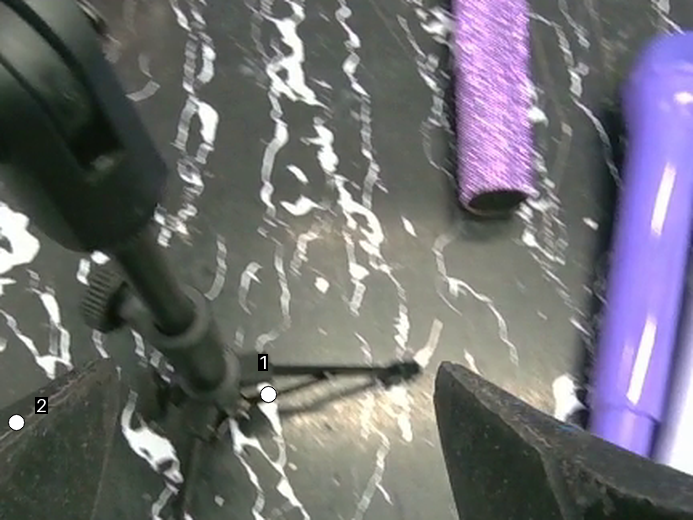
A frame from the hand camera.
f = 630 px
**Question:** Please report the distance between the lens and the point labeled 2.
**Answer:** 9.5 centimetres

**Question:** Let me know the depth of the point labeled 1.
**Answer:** 31.6 centimetres

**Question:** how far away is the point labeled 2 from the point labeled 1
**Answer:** 22.5 centimetres

